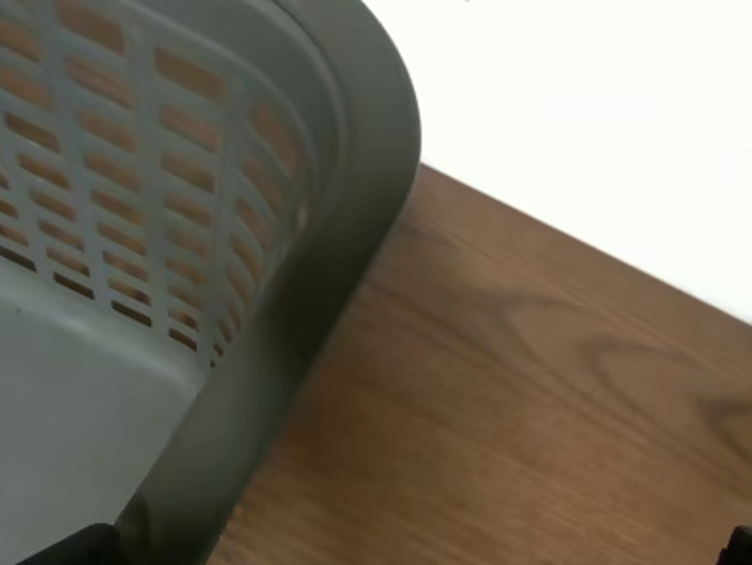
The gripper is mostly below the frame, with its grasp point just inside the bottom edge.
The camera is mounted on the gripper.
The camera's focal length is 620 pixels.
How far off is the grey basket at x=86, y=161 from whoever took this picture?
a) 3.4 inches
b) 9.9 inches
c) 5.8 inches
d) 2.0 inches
b) 9.9 inches
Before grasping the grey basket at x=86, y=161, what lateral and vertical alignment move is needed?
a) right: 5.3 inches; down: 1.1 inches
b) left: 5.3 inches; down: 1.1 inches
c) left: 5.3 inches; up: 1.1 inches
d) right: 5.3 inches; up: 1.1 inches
c) left: 5.3 inches; up: 1.1 inches
